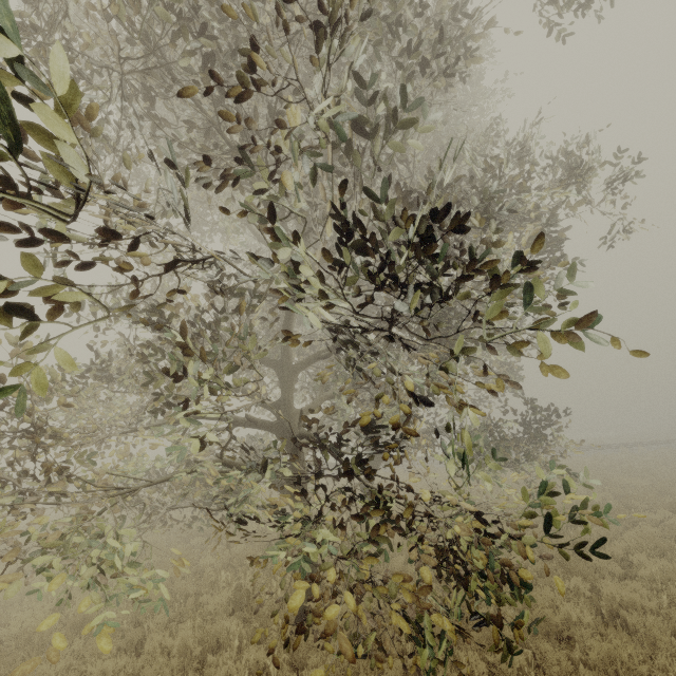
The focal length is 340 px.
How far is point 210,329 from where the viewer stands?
459cm

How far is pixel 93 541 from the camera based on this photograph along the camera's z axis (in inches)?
147

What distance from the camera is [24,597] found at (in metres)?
8.01

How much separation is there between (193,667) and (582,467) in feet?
76.4

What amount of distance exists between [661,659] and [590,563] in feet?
11.0

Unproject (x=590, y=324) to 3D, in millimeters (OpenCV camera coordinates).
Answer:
(1474, -77, 1970)

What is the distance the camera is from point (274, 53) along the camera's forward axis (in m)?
2.03

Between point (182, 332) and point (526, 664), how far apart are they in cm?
657

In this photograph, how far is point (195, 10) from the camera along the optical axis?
3182 mm

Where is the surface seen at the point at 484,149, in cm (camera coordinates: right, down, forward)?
(335, -431, 773)

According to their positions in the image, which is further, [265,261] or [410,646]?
[410,646]

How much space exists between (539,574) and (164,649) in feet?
25.0

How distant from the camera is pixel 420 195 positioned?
5141 millimetres

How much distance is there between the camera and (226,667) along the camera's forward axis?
4.91 metres

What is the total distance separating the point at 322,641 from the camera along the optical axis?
538cm

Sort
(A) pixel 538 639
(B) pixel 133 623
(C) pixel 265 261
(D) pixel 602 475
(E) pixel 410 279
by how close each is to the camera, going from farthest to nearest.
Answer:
(D) pixel 602 475, (B) pixel 133 623, (A) pixel 538 639, (E) pixel 410 279, (C) pixel 265 261

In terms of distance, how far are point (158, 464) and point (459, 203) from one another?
5.85 m

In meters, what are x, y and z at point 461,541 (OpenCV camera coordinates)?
(1.30, 2.14, 3.56)

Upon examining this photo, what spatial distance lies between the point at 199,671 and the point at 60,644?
4135 mm

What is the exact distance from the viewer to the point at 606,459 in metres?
22.8

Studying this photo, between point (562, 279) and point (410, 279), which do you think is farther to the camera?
point (410, 279)

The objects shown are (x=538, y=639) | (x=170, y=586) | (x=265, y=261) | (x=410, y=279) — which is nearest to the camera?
(x=265, y=261)

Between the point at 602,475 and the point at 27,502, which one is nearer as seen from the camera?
the point at 27,502
